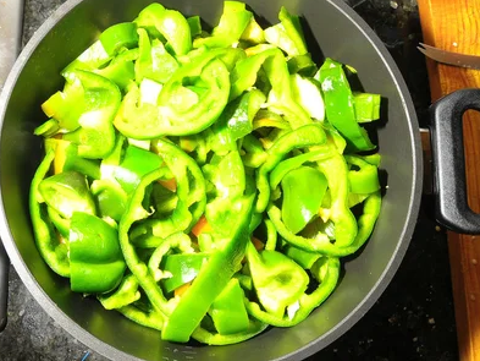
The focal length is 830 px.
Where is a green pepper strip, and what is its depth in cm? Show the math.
Location: (128, 247)
Endpoints: (142, 179), (158, 310)
Apparent span = √((158 - 142)² + (310 - 179)²) = 132 px
Physical span ≈ 8.2 cm
Distance from the camera = focal length × physical span / apparent span = 830 × 8.2 / 132 = 51.6 cm
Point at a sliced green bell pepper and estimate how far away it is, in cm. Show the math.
Location: (210, 278)
Endpoints: (172, 340), (253, 197)
Apparent span = √((253 - 172)² + (340 - 197)²) = 164 px
Physical span ≈ 10.1 cm
Distance from the camera = focal length × physical span / apparent span = 830 × 10.1 / 164 = 51.1 cm
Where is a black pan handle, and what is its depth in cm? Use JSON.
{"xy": [457, 169], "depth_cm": 51.6}
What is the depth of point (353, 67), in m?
0.57
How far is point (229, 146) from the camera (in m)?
0.54
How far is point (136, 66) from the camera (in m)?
0.56
